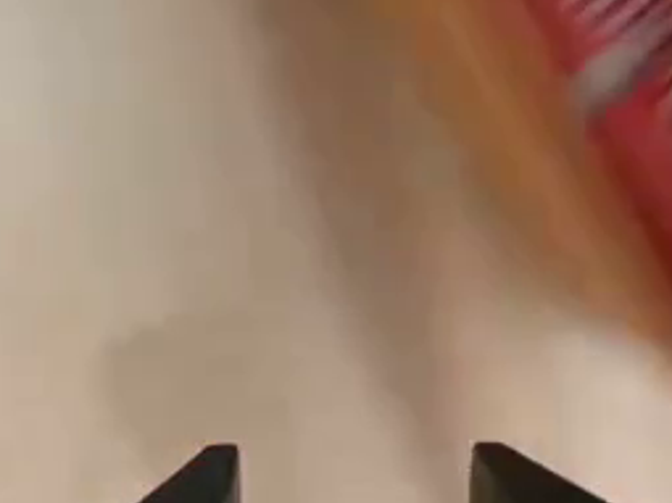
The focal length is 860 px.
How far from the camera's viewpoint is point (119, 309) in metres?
0.242

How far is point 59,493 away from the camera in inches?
9.38

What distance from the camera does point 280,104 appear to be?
252 millimetres

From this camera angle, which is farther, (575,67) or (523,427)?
(523,427)

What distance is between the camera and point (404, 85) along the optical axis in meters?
0.262

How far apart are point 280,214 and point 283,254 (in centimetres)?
1.2

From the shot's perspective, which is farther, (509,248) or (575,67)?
(509,248)

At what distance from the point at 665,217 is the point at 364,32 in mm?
104

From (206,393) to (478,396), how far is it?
8.7cm

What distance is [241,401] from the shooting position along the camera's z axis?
0.253 m

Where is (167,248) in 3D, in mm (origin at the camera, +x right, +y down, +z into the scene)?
(-49, 0, 245)

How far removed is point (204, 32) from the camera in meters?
0.246

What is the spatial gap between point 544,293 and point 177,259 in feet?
0.387

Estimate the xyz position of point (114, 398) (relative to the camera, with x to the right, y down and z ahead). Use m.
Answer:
(-0.064, 0.043, 0.242)

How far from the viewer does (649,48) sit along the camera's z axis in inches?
7.48

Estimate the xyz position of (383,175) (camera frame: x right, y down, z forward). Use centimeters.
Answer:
(1.4, -2.2, 26.2)

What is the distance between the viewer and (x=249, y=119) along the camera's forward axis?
0.821 ft

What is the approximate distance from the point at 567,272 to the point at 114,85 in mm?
153

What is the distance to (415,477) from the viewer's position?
269mm
